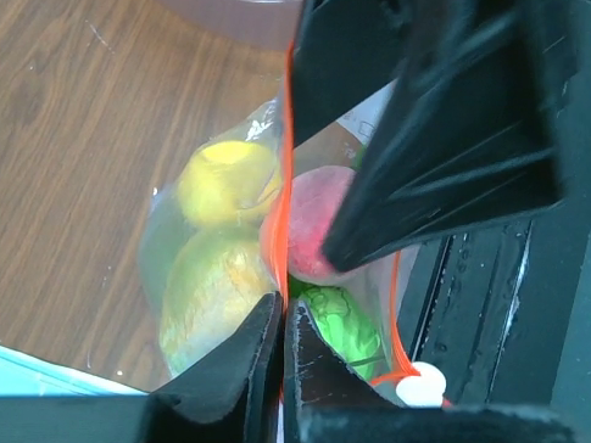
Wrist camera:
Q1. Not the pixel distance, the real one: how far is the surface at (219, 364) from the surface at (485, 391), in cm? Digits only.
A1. 34.1

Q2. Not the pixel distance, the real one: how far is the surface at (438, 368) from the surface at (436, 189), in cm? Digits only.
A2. 27.4

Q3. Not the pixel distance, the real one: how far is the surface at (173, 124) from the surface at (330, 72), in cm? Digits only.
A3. 25.1

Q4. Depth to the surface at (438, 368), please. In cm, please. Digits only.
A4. 37.6

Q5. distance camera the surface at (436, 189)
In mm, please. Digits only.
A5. 144

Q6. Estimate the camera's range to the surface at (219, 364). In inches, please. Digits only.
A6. 3.6

